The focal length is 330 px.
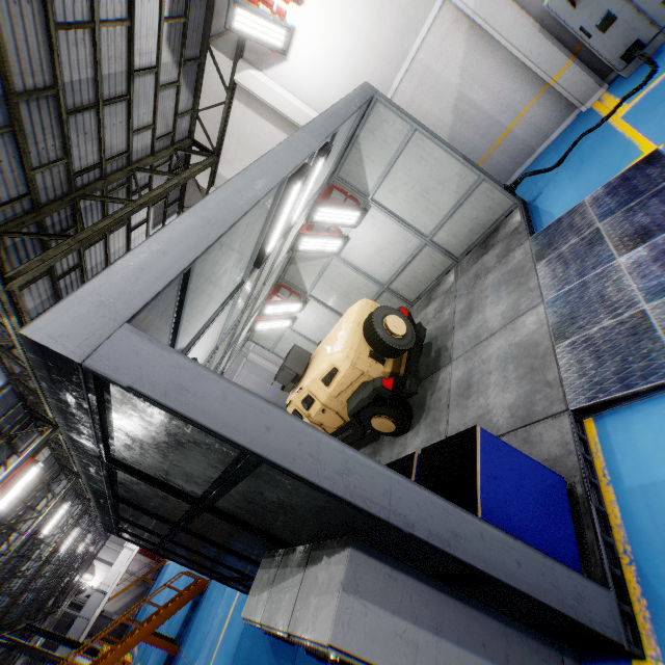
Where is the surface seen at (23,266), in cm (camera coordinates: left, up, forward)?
(597, 127, 642)

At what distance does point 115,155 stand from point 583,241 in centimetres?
1046

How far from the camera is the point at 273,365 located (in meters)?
18.5

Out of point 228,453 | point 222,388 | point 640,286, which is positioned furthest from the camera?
point 640,286

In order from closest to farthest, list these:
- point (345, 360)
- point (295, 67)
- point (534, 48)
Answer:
point (345, 360)
point (534, 48)
point (295, 67)

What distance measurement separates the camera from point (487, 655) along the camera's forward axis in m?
2.36

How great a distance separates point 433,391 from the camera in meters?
6.50

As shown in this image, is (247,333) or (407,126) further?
(247,333)

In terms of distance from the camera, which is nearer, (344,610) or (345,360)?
(344,610)

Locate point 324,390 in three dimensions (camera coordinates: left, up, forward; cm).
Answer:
(16, -120, 693)

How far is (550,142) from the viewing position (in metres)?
8.37

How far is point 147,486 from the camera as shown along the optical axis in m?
3.65

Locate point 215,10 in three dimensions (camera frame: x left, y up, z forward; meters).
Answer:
(3.02, 8.30, 8.58)

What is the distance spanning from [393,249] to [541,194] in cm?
361

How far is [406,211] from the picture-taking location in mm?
8500

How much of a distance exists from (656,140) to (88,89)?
33.7ft

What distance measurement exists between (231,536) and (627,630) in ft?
12.8

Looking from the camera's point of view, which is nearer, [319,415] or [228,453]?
[228,453]

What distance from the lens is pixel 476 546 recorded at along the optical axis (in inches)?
88.3

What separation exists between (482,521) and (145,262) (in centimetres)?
297

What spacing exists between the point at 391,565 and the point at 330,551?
18.1 inches

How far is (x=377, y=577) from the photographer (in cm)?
231

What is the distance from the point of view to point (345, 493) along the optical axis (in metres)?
2.03
